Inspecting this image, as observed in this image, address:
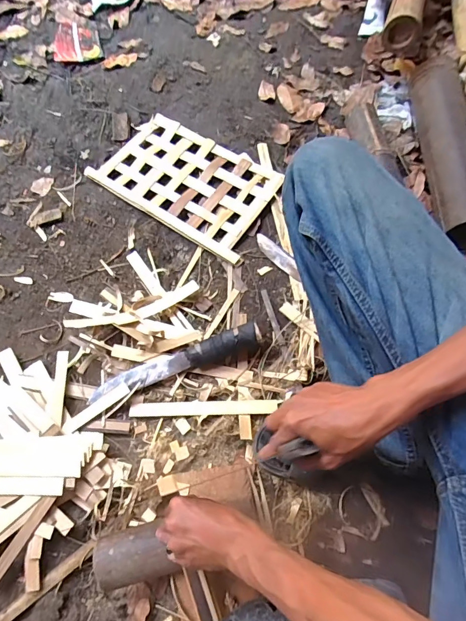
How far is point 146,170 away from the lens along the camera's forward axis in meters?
0.862

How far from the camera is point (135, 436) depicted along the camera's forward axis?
63.2 centimetres

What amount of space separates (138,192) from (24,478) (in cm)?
57.0

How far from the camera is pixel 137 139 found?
891 millimetres

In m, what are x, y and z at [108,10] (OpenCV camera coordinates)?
(-0.339, -0.811, 1.088)

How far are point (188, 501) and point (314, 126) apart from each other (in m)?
0.822

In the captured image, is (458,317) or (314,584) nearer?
(314,584)

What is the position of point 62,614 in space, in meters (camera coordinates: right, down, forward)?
(-0.248, 0.441, 0.540)

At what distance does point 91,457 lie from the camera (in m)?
0.592

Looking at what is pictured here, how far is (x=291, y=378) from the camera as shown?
25.81 inches

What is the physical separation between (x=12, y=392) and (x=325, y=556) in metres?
0.560

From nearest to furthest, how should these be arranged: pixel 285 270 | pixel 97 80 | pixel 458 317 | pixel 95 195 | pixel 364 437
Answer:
pixel 364 437 → pixel 458 317 → pixel 285 270 → pixel 95 195 → pixel 97 80

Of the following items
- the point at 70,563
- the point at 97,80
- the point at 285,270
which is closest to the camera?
the point at 70,563

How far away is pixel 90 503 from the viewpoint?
58.7 cm

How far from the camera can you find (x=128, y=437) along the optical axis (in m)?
0.631

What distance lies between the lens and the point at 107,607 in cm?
55.8

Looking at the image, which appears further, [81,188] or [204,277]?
[81,188]

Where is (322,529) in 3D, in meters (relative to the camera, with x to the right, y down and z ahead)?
(0.130, 0.322, 0.570)

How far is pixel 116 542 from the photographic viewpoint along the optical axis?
52.3 centimetres

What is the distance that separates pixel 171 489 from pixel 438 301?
40.6cm

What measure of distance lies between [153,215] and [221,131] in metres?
0.273

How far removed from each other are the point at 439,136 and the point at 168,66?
66.2 cm

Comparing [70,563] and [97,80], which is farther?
[97,80]
